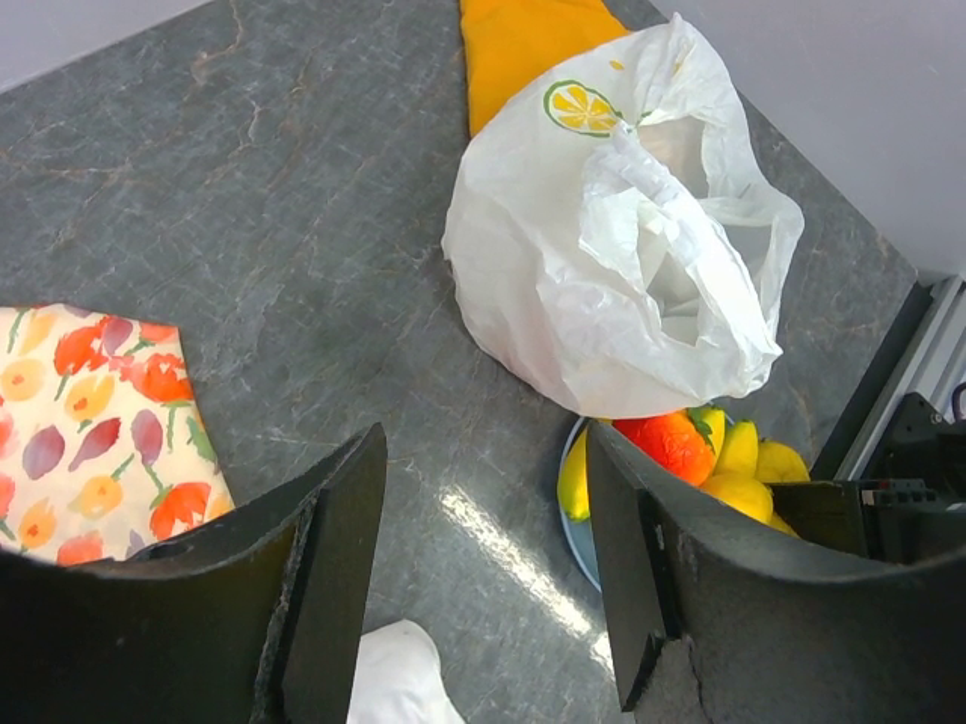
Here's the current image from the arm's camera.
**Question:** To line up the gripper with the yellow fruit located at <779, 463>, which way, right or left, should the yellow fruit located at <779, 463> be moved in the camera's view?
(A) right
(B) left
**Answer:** B

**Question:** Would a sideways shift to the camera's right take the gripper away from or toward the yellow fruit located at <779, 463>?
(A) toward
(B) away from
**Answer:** A

